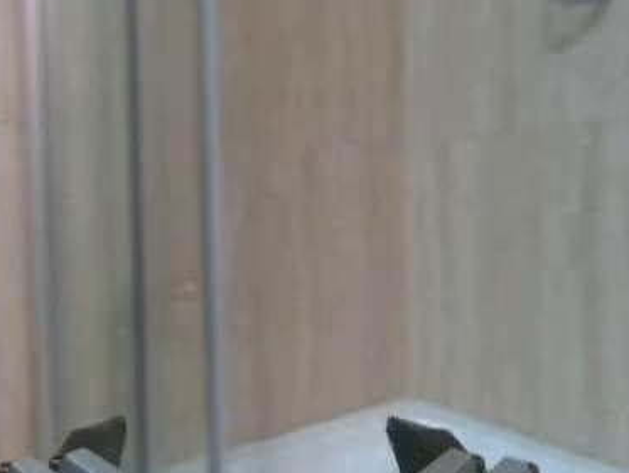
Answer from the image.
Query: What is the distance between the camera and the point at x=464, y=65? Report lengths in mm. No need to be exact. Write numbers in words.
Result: one thousand one hundred sixty-five millimetres
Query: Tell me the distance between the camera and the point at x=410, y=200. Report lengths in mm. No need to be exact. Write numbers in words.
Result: one thousand two hundred fifty-three millimetres
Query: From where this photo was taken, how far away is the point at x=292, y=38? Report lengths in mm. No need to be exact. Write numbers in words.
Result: one thousand eighty-five millimetres
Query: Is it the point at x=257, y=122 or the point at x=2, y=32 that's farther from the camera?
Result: the point at x=257, y=122
